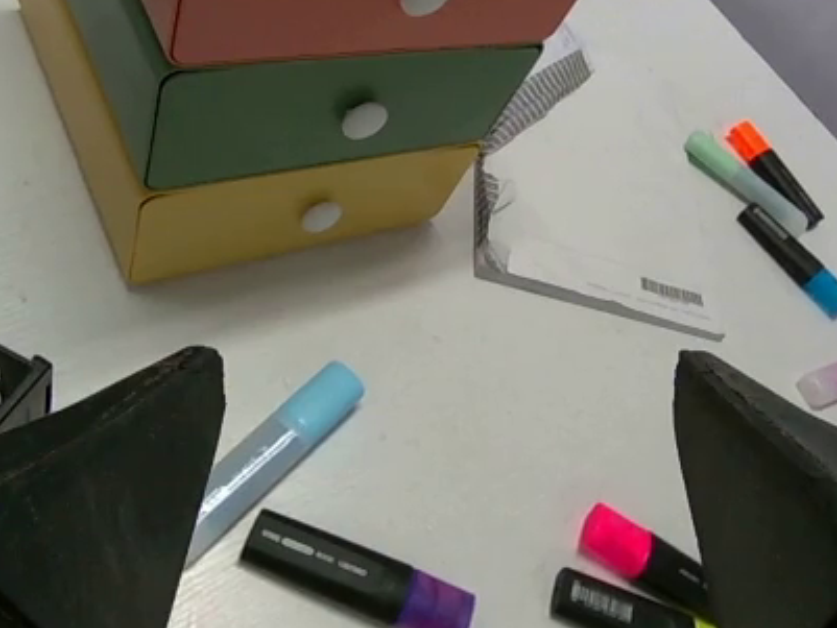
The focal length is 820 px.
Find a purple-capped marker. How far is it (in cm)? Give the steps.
Position in the image: (389, 591)
Edge pixels: (253, 531), (469, 627)
Span in pixels = √((469 - 253)² + (627 - 531)²) = 236 px
Actual span ≈ 10.4 cm
Depth = focal length · actual span / span in pixels = 820 · 10.4 / 236 = 36.1 cm
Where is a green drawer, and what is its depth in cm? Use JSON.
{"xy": [199, 124], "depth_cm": 31.9}
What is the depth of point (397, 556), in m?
0.38
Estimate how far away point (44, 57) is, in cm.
43.3
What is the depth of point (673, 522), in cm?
45.6
